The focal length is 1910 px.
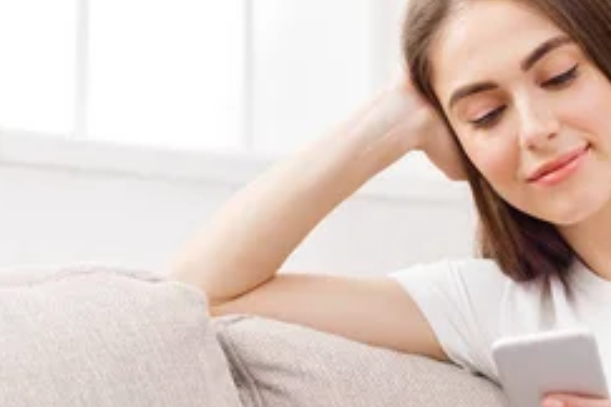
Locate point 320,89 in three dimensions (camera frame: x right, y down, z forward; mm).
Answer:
(28, -210, 3500)

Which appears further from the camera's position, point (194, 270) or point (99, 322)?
point (194, 270)

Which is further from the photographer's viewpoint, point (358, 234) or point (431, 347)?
point (358, 234)

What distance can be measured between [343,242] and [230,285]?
1189 millimetres

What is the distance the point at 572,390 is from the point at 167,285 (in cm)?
45

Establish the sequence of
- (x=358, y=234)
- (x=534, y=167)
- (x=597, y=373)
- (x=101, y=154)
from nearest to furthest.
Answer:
(x=597, y=373), (x=534, y=167), (x=101, y=154), (x=358, y=234)

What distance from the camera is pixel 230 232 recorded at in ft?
6.62

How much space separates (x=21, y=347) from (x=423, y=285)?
0.55m

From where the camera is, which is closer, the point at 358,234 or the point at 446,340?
the point at 446,340

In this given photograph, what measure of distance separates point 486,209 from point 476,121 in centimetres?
14

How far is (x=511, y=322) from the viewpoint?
6.39 feet

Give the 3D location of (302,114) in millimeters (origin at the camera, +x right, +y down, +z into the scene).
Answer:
(-4, -163, 3482)

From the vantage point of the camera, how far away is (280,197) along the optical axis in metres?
2.05

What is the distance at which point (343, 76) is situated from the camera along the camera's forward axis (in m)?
3.50

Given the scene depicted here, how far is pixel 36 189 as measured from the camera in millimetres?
2571

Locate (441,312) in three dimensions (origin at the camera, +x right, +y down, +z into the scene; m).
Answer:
(0.14, 0.11, 1.97)

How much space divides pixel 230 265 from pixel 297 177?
0.14 m

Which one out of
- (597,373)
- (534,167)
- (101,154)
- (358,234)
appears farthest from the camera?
(358,234)

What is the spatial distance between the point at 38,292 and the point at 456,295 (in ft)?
1.64

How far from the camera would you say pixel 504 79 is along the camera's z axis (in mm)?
1841

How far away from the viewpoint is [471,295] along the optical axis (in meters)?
1.98

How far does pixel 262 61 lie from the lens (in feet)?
11.4

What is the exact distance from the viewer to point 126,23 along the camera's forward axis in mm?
3128
